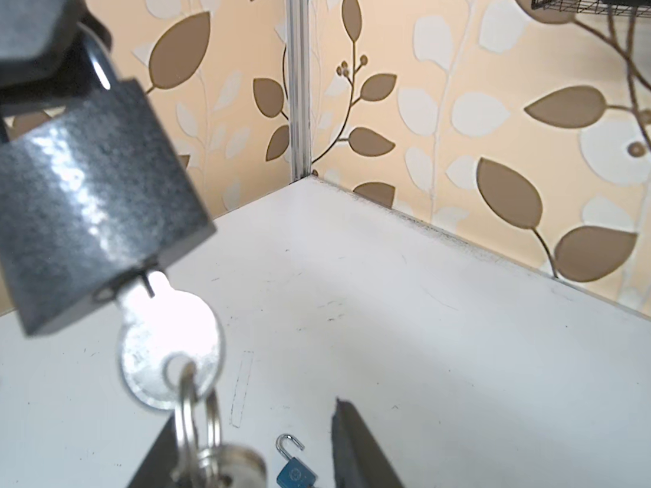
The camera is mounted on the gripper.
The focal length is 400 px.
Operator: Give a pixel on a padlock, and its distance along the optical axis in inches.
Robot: x=83, y=210, 2.1 in
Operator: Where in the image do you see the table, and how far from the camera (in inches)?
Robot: x=481, y=344, 20.0 in
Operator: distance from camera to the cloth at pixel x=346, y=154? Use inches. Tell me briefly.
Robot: No cloth in view, so I can't say.
